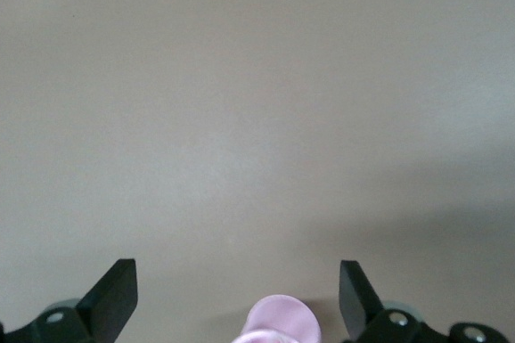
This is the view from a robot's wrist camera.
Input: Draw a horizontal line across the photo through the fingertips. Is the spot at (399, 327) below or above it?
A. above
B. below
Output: B.
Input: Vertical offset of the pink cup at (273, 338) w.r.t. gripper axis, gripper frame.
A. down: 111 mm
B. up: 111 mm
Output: A.
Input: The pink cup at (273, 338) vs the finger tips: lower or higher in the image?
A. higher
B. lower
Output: B.
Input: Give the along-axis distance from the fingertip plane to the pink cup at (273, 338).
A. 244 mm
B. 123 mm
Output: B.
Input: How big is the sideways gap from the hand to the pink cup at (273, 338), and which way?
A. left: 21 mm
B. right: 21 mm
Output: B.
